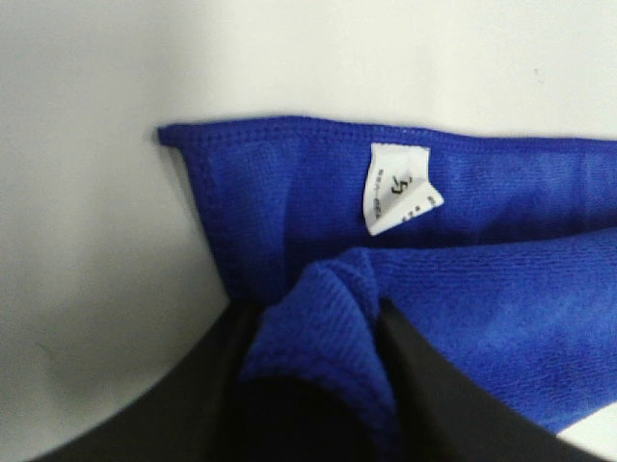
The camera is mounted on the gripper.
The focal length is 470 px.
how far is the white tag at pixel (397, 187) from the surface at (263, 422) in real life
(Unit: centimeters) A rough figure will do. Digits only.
7
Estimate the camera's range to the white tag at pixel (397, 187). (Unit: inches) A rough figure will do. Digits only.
5
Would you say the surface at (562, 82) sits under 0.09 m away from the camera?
no
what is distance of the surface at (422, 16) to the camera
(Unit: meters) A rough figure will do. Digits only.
0.15
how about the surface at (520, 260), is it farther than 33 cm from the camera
no
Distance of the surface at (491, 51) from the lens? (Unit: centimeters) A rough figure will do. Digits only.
17
